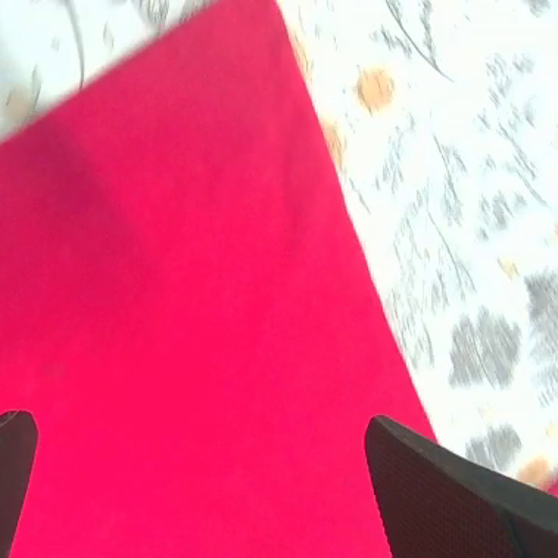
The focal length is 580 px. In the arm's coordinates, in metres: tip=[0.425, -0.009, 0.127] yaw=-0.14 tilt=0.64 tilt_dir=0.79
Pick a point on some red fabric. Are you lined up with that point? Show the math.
Red fabric: at (142, 276)
Spot straight below the gripper: (89, 309)
Error right in the image ~ 0.024 m
Error up in the image ~ 0.013 m
Image right, in the arm's axes = (cos(yaw), sin(yaw)) = (cos(-0.14), sin(-0.14)) = (0.990, -0.140)
Image up, in the arm's axes = (-sin(yaw), cos(yaw)) = (0.140, 0.990)
Move = error right * image right + error up * image up = 0.024 * (0.990, -0.140) + 0.013 * (0.140, 0.990) = (0.026, 0.010) m
Goal = tip + move = (0.425, -0.009) + (0.026, 0.010) = (0.451, 0.001) m
Distance to move = sqrt(0.026**2 + 0.010**2) = 0.028 m
Lined up (within 0.02 m)? 0.028 >= 0.02, so no
